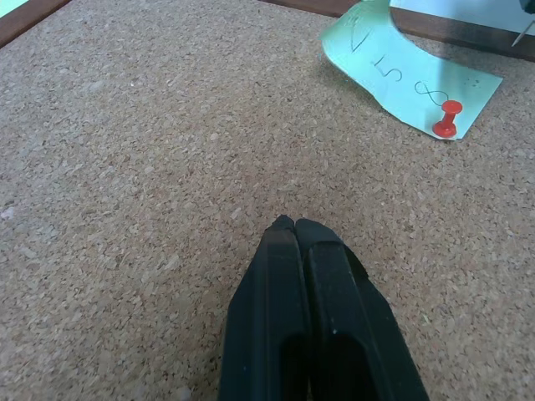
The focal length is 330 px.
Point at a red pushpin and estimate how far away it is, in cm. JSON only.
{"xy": [447, 117], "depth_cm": 12.3}
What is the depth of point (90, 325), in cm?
9.1
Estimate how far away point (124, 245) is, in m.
0.104
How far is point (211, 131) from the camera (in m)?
0.130
